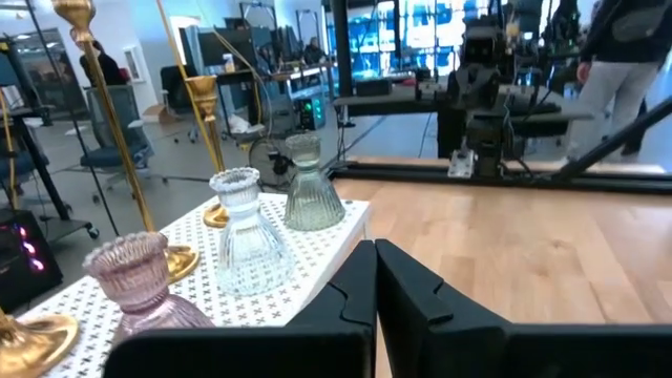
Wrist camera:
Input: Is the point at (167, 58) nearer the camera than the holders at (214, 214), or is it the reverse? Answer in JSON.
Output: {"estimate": "holders at (214, 214)"}
